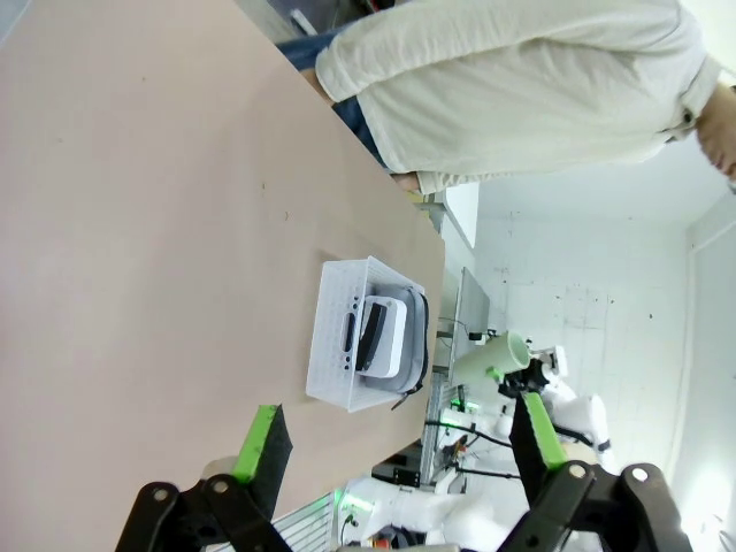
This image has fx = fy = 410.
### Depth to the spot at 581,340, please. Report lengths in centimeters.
329.2 cm from the camera.

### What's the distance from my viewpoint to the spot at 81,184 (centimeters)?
The camera is 24.7 cm from the spot at 81,184.

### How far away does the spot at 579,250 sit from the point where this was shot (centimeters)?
349.6 cm, roughly.

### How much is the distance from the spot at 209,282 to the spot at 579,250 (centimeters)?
Straight line: 373.1 cm.

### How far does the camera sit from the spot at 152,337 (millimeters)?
About 328 mm from the camera.

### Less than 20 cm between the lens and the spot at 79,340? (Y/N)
N

